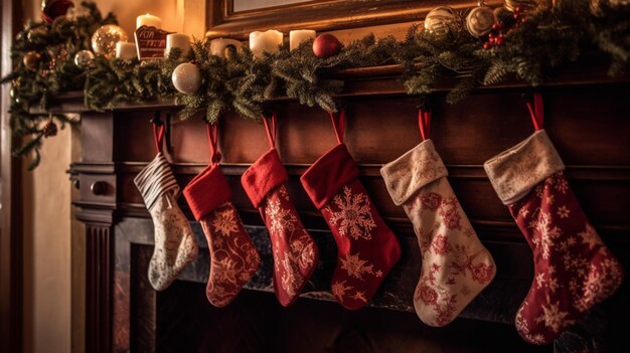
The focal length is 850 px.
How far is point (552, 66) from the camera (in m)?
1.711
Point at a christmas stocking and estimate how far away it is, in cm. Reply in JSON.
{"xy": [553, 236], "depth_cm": 177.0}
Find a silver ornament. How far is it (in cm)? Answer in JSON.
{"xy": [108, 39], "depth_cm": 239.4}
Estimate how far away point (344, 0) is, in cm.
217.8
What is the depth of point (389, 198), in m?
2.000
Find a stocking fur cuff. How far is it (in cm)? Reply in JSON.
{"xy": [523, 167], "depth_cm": 180.7}
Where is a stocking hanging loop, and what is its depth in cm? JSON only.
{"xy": [213, 142], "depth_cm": 219.0}
